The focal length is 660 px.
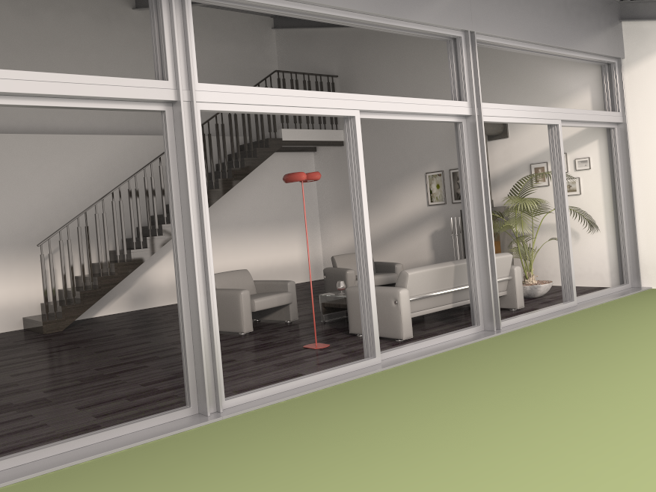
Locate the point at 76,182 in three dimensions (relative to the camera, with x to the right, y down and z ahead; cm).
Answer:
(-409, -104, 1082)

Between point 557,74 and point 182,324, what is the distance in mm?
7075

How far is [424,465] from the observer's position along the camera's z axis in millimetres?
3489

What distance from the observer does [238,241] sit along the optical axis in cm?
1273

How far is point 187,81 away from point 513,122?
3.89 metres

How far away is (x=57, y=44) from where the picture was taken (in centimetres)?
1162

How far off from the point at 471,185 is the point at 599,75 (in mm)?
3576

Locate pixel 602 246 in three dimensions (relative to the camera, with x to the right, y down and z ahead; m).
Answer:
(3.82, 0.00, 9.17)

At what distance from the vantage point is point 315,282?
13501 millimetres

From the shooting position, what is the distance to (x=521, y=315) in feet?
23.4

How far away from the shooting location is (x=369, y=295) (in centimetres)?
574

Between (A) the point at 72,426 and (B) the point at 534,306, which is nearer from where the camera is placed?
(A) the point at 72,426

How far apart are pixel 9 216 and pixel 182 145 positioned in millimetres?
6789

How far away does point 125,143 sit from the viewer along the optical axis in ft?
37.2

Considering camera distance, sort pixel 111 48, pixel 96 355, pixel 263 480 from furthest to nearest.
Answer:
pixel 111 48
pixel 96 355
pixel 263 480

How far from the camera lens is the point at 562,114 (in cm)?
771

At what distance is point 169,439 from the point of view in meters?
4.31

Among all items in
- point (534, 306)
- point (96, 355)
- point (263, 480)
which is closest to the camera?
point (263, 480)

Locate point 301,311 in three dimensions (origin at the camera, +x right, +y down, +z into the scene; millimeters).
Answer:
(-371, 928, 9510)

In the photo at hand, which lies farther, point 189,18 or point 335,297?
point 335,297

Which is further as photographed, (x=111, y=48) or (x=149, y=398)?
(x=111, y=48)

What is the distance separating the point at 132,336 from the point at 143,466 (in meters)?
4.96

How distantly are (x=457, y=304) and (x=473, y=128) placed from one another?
1982mm
